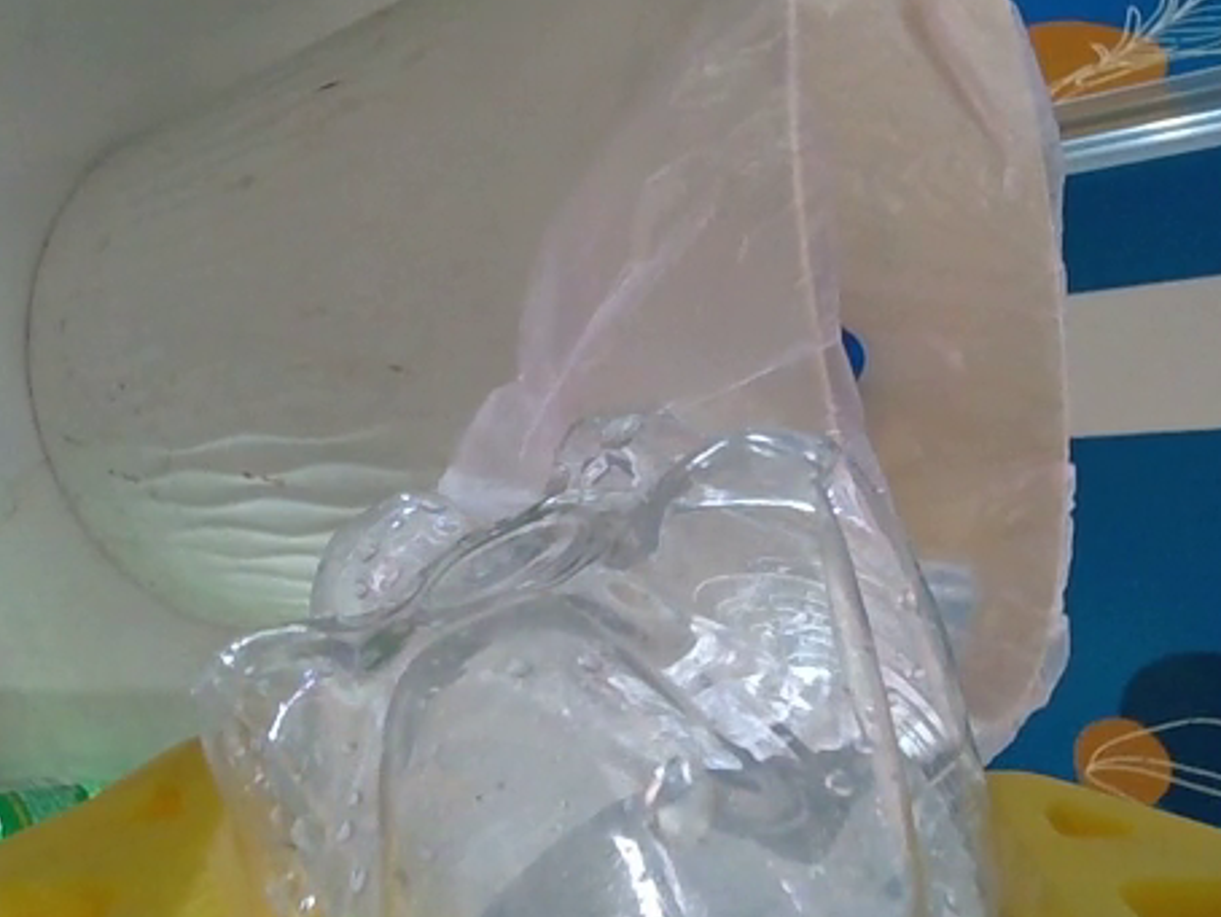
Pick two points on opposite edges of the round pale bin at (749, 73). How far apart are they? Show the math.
Physical size ≈ 37.2 cm
Edge pixels: (41, 268), (1060, 268)
Apparent size = 1060 − 41 = 1019 px
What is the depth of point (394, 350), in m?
0.26
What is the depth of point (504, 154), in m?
0.24
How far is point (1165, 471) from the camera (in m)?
0.73
